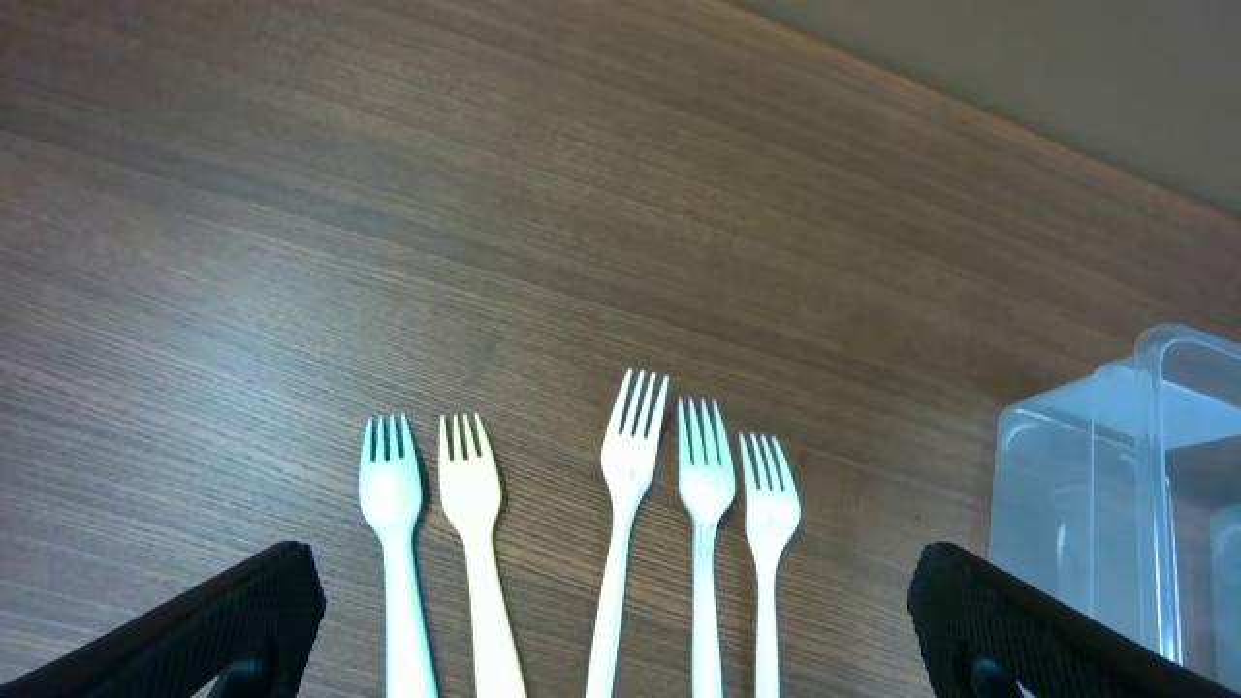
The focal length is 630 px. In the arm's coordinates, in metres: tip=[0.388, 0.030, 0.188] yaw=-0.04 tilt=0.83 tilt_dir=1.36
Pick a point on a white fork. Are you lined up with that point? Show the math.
White fork: pixel (631, 443)
Where the gripper would land if lowered vertically: (533, 579)
Offset right in the picture ≈ 0.042 m
Offset up in the picture ≈ 0.064 m
Picture right, in the arm's axes = (cos(yaw), sin(yaw)) = (cos(-0.04), sin(-0.04)) = (0.999, -0.040)
Picture up, in the arm's axes = (-sin(yaw), cos(yaw)) = (0.040, 0.999)
Move = offset right * picture right + offset up * picture up = 0.042 * (0.999, -0.040) + 0.064 * (0.040, 0.999) = (0.045, 0.062) m
Target = tip + move = (0.388, 0.030) + (0.045, 0.062) = (0.433, 0.092) m
Length of the move = sqrt(0.045^2 + 0.062^2) = 0.077 m
Lined up (within 0.02 m)? 0.077 >= 0.02, so no
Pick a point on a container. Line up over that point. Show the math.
Container: pixel (1117, 446)
Where the gripper would land if lowered vertically: (533, 579)
Offset right in the picture ≈ 0.244 m
Offset up in the picture ≈ 0.056 m
Picture right, in the arm's axes = (cos(yaw), sin(yaw)) = (cos(-0.04), sin(-0.04)) = (0.999, -0.040)
Picture up, in the arm's axes = (-sin(yaw), cos(yaw)) = (0.040, 0.999)
Move = offset right * picture right + offset up * picture up = 0.244 * (0.999, -0.040) + 0.056 * (0.040, 0.999) = (0.246, 0.046) m
Target = tip + move = (0.388, 0.030) + (0.246, 0.046) = (0.634, 0.076) m
Length of the move = sqrt(0.246^2 + 0.046^2) = 0.250 m
Lined up already (within 0.02 m)? 0.250 >= 0.02, so no
